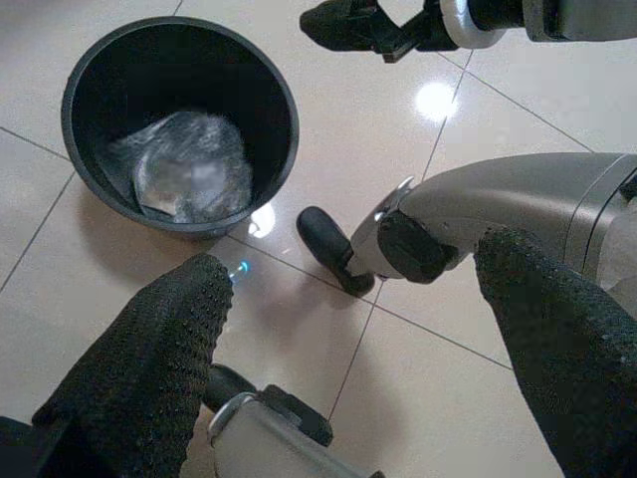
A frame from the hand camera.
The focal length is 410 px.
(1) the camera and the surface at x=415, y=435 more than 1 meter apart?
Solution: no
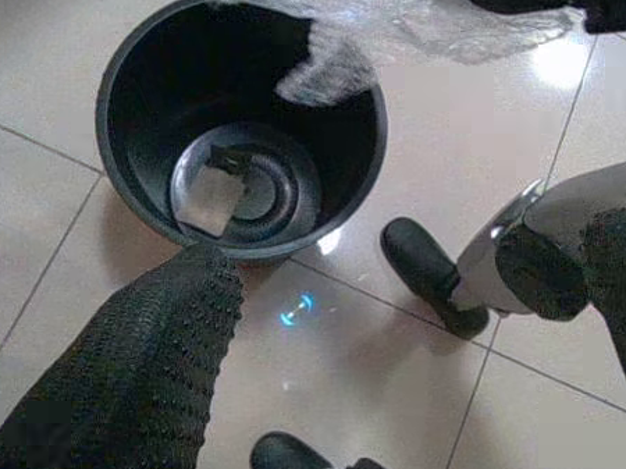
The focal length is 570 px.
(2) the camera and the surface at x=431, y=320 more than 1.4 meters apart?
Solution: no
